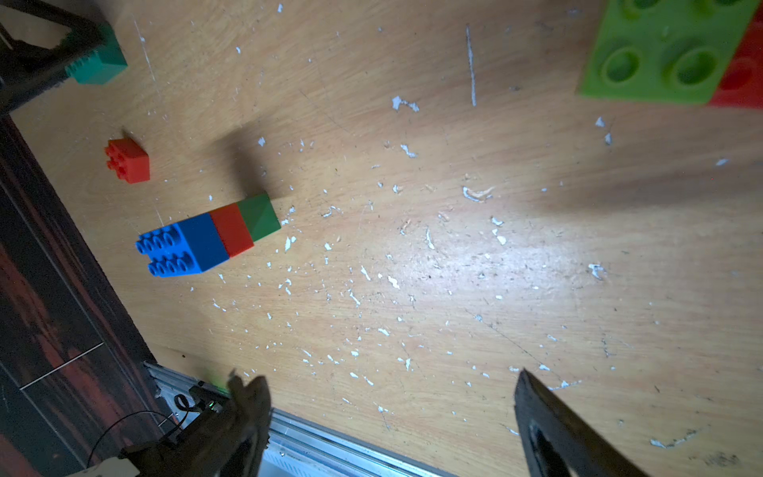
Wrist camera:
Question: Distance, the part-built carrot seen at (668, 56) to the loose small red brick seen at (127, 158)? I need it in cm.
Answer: 40.0

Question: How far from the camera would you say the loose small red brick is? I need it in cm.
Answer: 27.4

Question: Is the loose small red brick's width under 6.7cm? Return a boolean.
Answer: True

